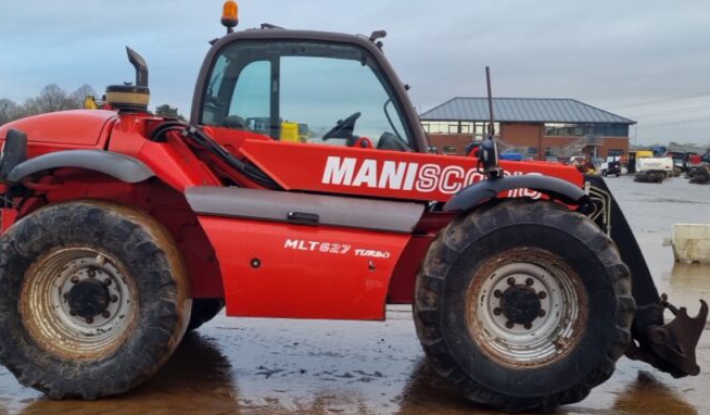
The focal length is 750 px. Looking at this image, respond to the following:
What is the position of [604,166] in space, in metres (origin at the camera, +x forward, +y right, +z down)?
(57.28, 18.68, -3.05)

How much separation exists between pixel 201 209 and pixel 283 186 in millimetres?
555

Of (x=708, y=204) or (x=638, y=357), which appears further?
(x=708, y=204)

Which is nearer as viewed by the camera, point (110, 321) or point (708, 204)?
point (110, 321)

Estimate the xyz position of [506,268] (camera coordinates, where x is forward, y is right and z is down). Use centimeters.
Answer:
(448, 89, 36)

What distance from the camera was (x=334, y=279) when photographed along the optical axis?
437 centimetres

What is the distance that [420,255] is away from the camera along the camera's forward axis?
4.84 m

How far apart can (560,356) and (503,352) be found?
1.06 ft

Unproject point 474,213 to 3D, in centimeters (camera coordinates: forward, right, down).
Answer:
(442, 70, 4)

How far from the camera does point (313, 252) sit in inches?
172

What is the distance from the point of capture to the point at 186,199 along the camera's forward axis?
4.64 meters

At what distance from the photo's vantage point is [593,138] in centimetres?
2959

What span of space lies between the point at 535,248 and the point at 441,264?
1.84 ft

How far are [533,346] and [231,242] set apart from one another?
6.14ft

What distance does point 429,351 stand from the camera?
14.1 ft

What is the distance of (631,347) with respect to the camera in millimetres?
4857

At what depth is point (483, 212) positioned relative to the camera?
14.4ft

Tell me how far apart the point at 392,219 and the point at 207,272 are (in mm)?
1313

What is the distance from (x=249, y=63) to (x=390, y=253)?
168 cm

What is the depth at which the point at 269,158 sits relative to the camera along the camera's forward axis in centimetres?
470

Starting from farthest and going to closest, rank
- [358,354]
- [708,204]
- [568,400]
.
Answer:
1. [708,204]
2. [358,354]
3. [568,400]

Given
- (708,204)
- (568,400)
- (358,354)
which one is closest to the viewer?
(568,400)
